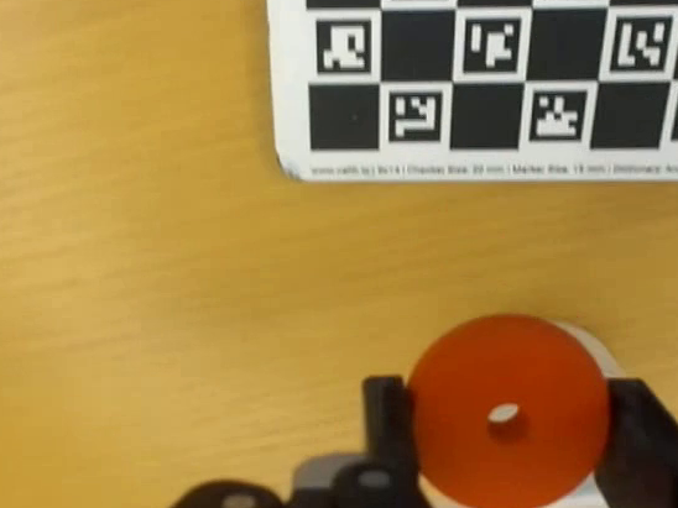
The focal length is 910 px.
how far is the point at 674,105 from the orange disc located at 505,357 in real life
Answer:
13.2 centimetres.
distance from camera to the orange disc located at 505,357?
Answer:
15.6 centimetres.
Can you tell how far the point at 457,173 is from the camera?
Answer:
26.6 centimetres.
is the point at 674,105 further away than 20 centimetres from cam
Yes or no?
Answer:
Yes.
